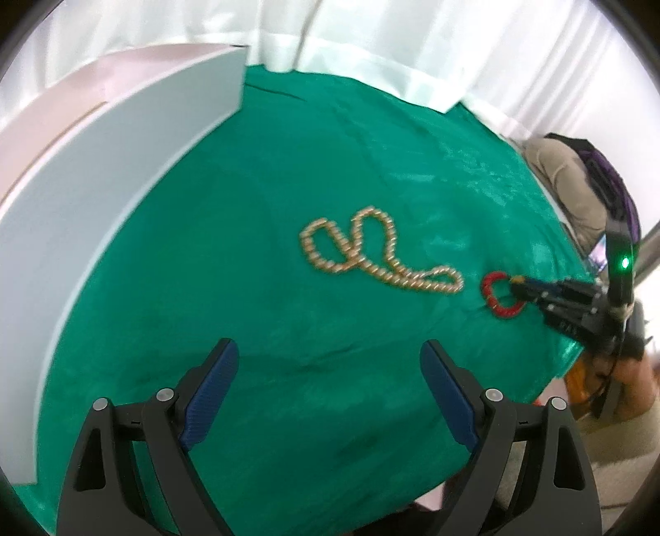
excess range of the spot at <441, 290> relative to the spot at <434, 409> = 5.5 centimetres
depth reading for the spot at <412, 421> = 13.6 centimetres
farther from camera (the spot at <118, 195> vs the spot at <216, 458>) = the spot at <118, 195>
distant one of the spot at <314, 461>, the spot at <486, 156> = the spot at <486, 156>
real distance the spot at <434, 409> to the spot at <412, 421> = 2.0 centimetres
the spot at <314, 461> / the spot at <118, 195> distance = 22.5 centimetres
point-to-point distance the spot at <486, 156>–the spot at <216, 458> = 65.0 centimetres
